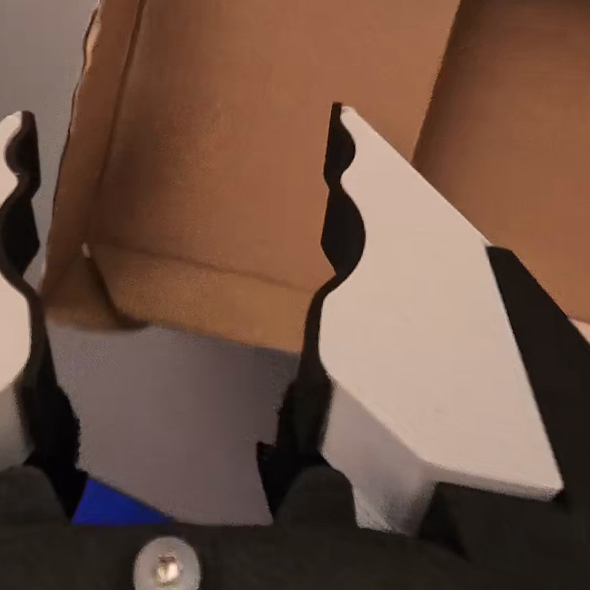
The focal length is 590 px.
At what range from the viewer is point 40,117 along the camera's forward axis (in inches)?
10.50

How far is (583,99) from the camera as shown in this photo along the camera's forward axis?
0.244m

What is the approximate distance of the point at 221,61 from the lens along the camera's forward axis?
0.601 ft

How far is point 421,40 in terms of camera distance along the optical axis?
7.60 inches

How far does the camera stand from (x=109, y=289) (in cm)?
18.0

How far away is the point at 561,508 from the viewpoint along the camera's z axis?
71 mm
